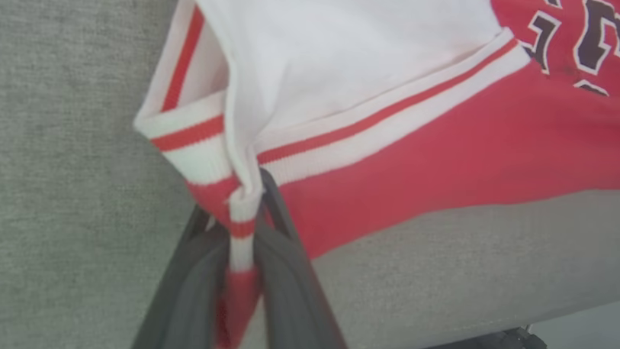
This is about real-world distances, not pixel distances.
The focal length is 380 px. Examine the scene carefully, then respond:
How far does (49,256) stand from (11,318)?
2.6 cm

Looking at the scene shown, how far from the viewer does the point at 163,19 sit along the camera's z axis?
12.1 centimetres

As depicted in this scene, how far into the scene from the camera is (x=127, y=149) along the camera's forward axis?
0.121 metres

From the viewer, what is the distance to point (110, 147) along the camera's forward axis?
0.387 feet

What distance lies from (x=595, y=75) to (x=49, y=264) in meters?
0.270

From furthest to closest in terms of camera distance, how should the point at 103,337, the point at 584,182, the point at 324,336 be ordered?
the point at 584,182 → the point at 103,337 → the point at 324,336

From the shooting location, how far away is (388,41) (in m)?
0.152

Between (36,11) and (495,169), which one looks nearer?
(36,11)

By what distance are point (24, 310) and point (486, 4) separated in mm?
219

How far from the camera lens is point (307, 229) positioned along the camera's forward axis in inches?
5.69

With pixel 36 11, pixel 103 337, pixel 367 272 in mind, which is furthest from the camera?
pixel 367 272

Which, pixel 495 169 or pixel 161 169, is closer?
pixel 161 169

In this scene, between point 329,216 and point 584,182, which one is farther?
point 584,182

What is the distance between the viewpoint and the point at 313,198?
0.142 meters

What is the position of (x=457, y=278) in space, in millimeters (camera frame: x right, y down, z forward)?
(73, 52, 203)

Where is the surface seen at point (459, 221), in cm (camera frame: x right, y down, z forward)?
(7.1, 2.2, 19.3)

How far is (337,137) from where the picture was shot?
0.142 m

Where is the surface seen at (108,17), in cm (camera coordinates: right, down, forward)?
(-6.6, -5.2, 11.3)

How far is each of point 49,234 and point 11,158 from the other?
28 mm

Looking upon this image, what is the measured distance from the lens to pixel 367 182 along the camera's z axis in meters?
0.154

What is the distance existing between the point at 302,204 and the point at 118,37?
8.6 centimetres

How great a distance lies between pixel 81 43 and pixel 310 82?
78 millimetres

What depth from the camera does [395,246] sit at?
178mm
